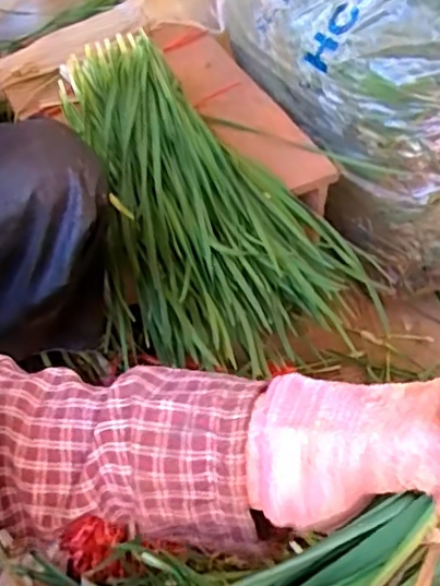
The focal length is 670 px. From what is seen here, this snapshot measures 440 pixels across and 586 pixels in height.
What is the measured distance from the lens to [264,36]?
93.7 centimetres

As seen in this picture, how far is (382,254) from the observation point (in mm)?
945

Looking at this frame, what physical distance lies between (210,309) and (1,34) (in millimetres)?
823

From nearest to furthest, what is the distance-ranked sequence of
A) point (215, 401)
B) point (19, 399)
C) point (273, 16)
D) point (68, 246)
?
1. point (215, 401)
2. point (19, 399)
3. point (68, 246)
4. point (273, 16)

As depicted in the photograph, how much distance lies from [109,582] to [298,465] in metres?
0.522

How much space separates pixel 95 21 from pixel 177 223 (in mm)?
473

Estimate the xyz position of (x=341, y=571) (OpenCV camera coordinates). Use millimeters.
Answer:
(52, 120, 289)

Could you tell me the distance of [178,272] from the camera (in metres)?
0.707

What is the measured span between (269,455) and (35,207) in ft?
1.162

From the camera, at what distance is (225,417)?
0.302 meters

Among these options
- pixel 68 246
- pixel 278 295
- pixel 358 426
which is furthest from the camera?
pixel 278 295

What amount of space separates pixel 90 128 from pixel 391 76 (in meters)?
0.380

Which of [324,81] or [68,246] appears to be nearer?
[68,246]

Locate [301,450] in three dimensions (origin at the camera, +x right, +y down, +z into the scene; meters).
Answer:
(0.034, 0.065, 0.274)

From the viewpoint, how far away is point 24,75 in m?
0.950

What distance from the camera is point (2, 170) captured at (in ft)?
1.807

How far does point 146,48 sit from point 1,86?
0.810 ft

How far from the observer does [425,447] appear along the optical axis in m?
0.252

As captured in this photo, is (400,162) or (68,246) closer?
(68,246)

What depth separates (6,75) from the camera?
0.951 m

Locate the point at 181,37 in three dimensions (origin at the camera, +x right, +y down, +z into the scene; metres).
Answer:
(-0.059, -0.390, 1.018)

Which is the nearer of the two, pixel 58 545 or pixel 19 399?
pixel 19 399

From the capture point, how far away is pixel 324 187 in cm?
83.9
